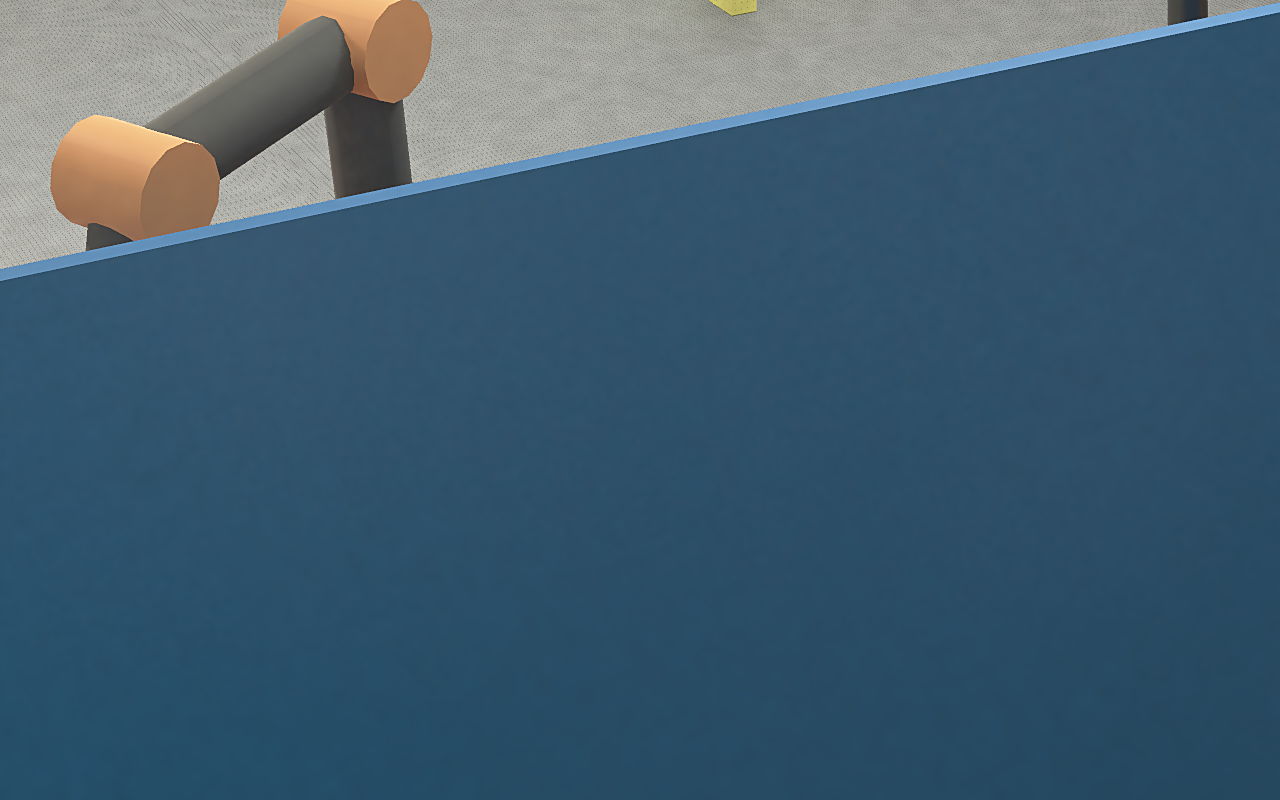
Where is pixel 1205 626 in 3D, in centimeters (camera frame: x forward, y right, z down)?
(281.7, 58.6, 23.5)

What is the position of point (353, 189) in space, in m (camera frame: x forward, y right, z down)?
(2.617, -0.276, -0.202)

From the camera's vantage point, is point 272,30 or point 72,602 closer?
point 72,602

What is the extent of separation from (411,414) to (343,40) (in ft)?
1.441

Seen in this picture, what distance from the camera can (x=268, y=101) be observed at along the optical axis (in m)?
2.437

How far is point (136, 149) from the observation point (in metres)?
2.321

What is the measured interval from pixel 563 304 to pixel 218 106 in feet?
1.250

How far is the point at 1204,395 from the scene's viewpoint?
2.669 m

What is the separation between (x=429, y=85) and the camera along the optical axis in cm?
561.6

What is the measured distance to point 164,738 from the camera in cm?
228.0

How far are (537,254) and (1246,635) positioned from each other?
101.5 cm

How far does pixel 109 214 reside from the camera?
91.71 inches

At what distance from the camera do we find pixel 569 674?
2.452 m

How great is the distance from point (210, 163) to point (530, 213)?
321mm

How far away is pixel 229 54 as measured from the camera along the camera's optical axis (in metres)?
5.778

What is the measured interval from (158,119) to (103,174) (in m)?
0.091

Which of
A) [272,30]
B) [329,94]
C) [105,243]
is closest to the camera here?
[105,243]

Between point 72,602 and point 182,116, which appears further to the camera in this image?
point 182,116

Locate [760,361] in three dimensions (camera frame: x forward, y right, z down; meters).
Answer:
(2.396, 0.106, -0.034)

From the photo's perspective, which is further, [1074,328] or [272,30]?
[272,30]

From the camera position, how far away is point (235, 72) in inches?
96.37

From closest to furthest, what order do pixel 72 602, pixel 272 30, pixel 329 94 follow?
pixel 72 602 < pixel 329 94 < pixel 272 30

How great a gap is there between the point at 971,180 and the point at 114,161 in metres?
0.749
